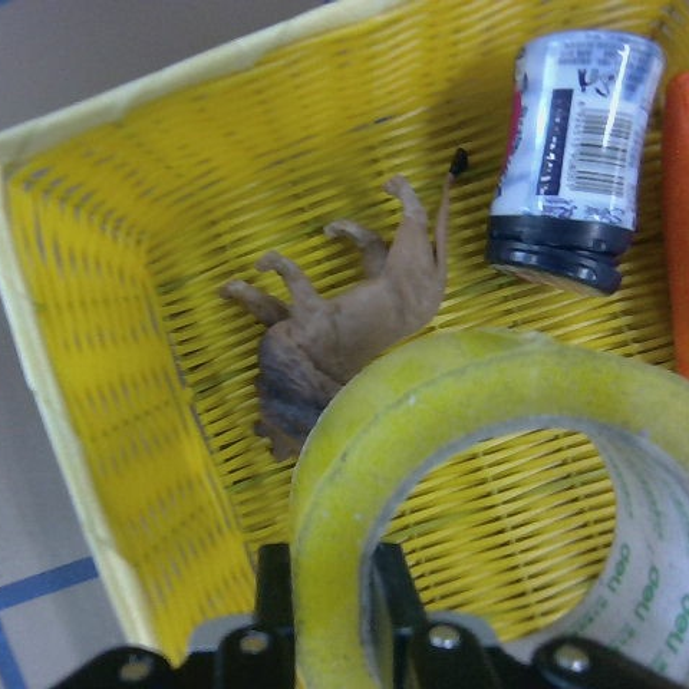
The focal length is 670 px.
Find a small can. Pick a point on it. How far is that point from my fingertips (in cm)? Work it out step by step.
Where the fingertips would meet: pixel (329, 584), depth ≈ 16.0 cm
Small can: pixel (572, 142), depth ≈ 22.2 cm
Ahead = object depth - fingertip depth = 22.2 - 16.0 = 6.2 cm
Right of the fingertips ≈ 8.5 cm
Down from the fingertips ≈ -12.5 cm
Straight-line distance = √(ahead² + right² + down²) = √(6.2² + 8.5² + (-12.5)²) = 16.3 cm
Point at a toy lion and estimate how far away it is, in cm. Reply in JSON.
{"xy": [350, 317], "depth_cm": 24.2}
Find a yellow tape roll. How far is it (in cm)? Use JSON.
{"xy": [493, 488], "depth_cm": 27.6}
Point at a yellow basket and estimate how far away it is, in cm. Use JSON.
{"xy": [76, 418], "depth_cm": 22.4}
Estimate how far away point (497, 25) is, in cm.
22.9
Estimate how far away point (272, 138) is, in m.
0.25
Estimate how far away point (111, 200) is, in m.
0.25
